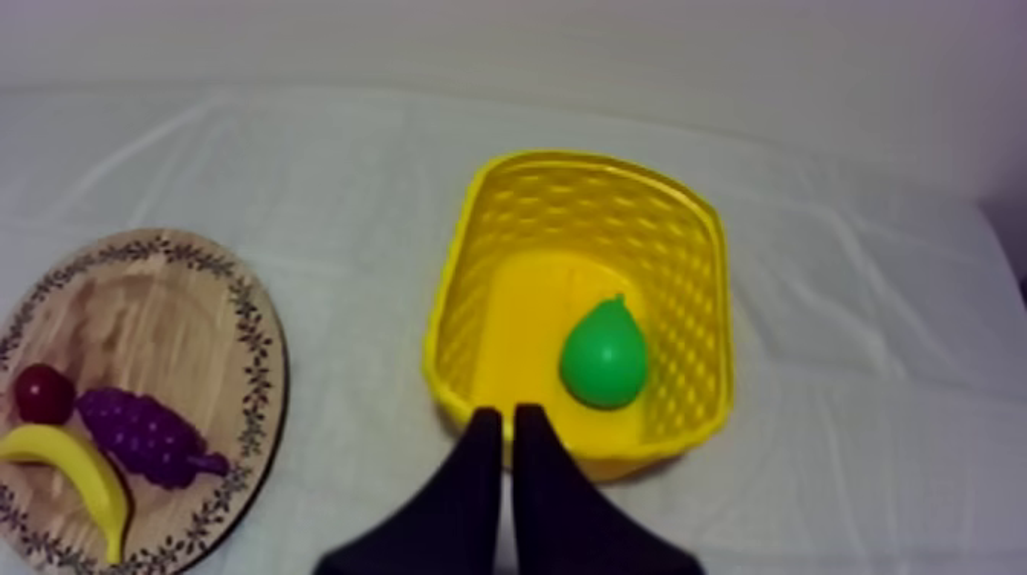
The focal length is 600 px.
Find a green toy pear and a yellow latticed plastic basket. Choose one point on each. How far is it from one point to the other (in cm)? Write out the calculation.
Green toy pear: at (604, 355), depth ≈ 39.5 cm
Yellow latticed plastic basket: at (691, 276), depth ≈ 41.8 cm
Offset across the image ≈ 8.6 cm
Depth offset = 41.8 - 39.5 = 2.3 cm
Total distance = √(offset across the image² + depth offset²) = √(8.6² + 2.3²) = 8.9 cm
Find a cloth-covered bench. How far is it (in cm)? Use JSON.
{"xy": [336, 170], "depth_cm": 51.1}
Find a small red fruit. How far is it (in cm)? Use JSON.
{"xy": [43, 393], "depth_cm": 32.8}
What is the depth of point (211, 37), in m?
0.523
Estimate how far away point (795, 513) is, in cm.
38.9
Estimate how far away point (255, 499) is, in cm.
35.0
